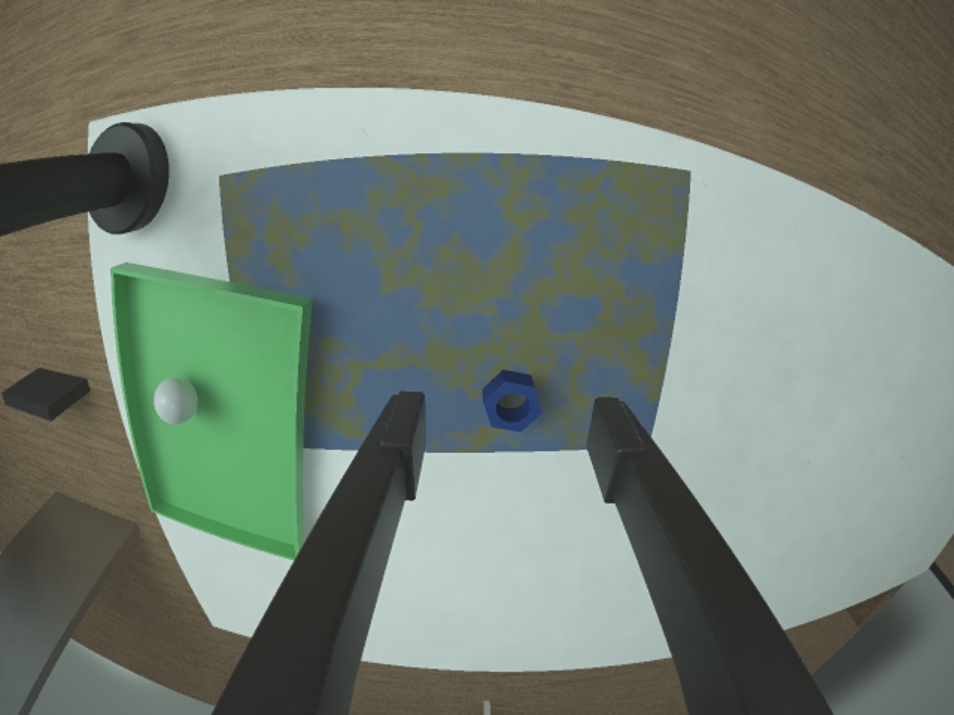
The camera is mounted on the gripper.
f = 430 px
Gripper tips nearest to the surface at (629, 396) or the ball?
the surface at (629, 396)
Gripper tips nearest to the nut or the tray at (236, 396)?
the nut
Gripper tips nearest to the surface at (193, 112) or the surface at (707, 365)?
the surface at (707, 365)
